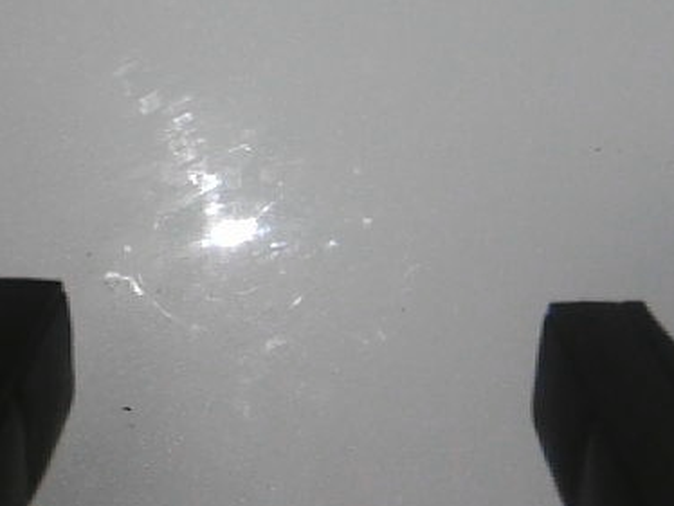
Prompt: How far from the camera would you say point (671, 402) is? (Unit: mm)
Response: 92 mm.

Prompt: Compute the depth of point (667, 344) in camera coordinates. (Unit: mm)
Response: 101 mm.

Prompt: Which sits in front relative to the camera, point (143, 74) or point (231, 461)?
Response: Point (231, 461).

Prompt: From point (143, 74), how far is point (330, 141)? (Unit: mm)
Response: 100 mm.

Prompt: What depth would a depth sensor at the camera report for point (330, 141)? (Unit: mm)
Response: 408 mm.

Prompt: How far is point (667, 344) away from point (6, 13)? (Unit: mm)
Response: 419 mm.

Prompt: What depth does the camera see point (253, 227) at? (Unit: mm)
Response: 385 mm.

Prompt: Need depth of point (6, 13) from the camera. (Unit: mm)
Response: 441 mm.

